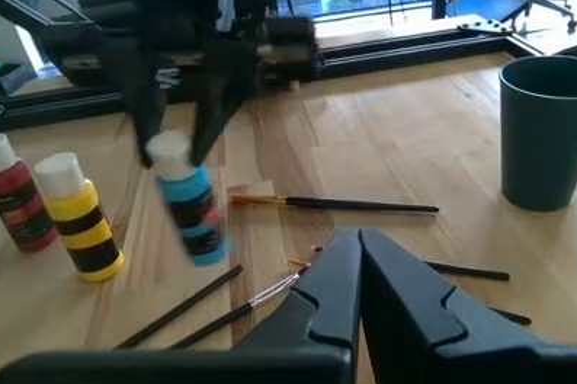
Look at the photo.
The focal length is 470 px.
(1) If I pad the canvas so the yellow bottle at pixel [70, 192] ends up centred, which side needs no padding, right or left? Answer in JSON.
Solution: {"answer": "right"}
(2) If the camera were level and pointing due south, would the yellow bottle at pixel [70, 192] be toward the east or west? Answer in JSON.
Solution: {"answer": "east"}
